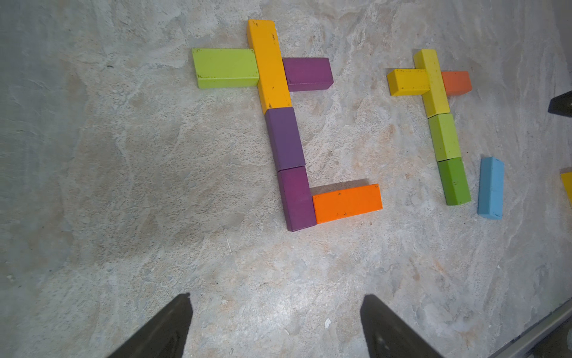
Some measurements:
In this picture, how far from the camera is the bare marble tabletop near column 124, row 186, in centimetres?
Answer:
Roughly 16.8 cm.
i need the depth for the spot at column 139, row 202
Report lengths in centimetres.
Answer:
Close to 17.0 cm.
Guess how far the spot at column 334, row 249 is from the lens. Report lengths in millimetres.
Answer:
It's roughly 220 mm from the lens.
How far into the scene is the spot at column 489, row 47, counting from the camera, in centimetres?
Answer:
Roughly 34.9 cm.
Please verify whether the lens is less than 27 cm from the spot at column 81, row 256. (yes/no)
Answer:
yes
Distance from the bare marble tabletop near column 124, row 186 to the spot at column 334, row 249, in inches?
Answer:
My estimate is 8.2 in.
